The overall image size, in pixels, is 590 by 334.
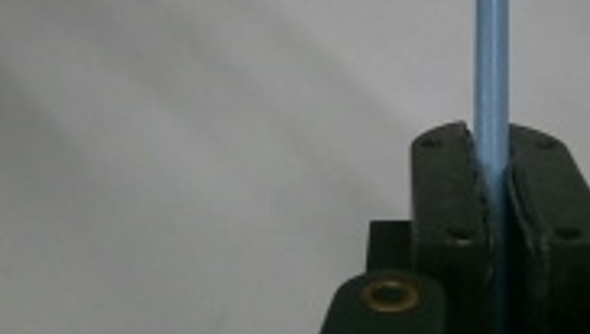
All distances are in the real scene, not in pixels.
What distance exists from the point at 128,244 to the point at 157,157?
0.071 feet

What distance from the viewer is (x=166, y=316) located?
0.163m

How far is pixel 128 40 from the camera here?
0.192 metres

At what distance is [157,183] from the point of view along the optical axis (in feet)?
0.575

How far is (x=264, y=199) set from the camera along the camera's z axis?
167mm

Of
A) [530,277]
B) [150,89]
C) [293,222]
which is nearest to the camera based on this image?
[530,277]

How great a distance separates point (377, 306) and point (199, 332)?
0.319 ft

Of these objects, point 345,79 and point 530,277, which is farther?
point 345,79

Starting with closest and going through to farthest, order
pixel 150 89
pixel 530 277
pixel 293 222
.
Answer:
pixel 530 277, pixel 293 222, pixel 150 89

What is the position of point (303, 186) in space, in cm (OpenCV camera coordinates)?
(0.3, 0.4, 16.5)

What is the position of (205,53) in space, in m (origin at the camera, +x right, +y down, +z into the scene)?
(-0.022, -0.029, 0.185)

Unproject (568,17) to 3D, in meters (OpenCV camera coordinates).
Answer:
(0.067, -0.036, 0.162)

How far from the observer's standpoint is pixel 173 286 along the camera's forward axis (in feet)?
0.542

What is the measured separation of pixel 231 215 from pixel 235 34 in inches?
1.90

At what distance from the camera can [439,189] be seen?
0.286ft

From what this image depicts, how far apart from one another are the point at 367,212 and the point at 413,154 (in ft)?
0.206

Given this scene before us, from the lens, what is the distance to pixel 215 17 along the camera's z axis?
0.616ft

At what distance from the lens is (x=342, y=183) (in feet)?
0.535

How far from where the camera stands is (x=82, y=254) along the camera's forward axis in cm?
17.4

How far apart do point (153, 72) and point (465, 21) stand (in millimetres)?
79

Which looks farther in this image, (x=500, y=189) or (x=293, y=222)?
(x=293, y=222)

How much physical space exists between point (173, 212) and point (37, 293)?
35 mm
